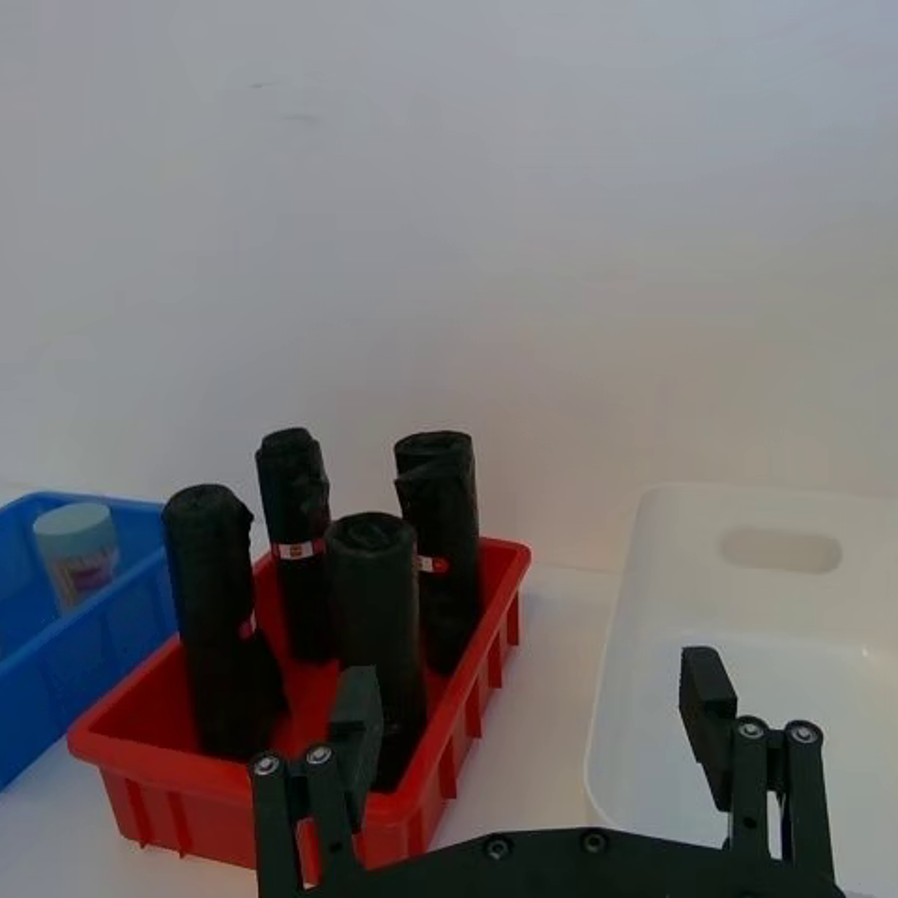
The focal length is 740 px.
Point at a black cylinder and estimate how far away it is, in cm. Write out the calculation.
Position in the image: (373, 543)
Endpoints: (340, 654), (417, 649)
Span in pixels = √((417 - 340)² + (654 - 649)²) = 77 px
Actual span ≈ 3.6 cm
Distance = focal length × actual span / span in pixels = 740 × 3.6 / 77 = 34.6 cm
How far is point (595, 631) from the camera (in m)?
0.538
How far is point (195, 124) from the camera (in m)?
0.571
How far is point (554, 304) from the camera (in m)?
0.543
